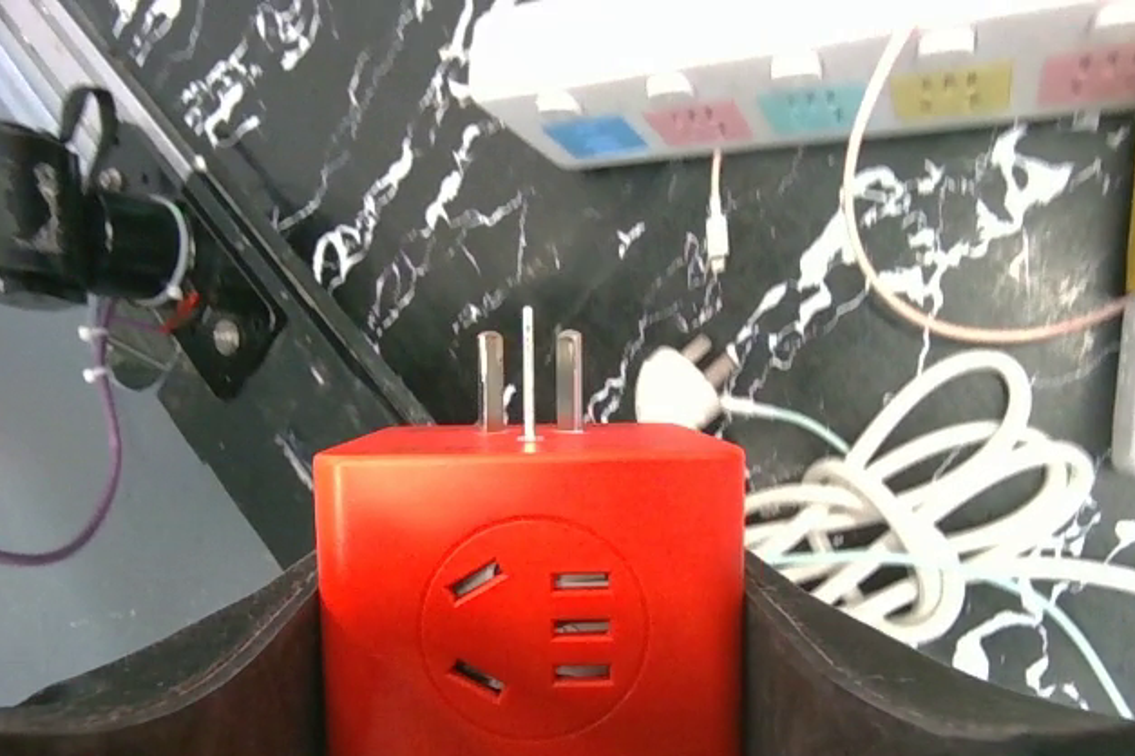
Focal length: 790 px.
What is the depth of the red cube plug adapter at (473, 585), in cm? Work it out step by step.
Physical size ≈ 5.6 cm
Edge pixels: (321, 585), (741, 585)
Apparent size = 741 − 321 = 420 px
Depth = focal length × physical size / apparent size = 790 × 5.6 / 420 = 10.5 cm
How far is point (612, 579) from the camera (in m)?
0.104
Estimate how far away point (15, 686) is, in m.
0.609
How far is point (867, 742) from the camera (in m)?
0.068
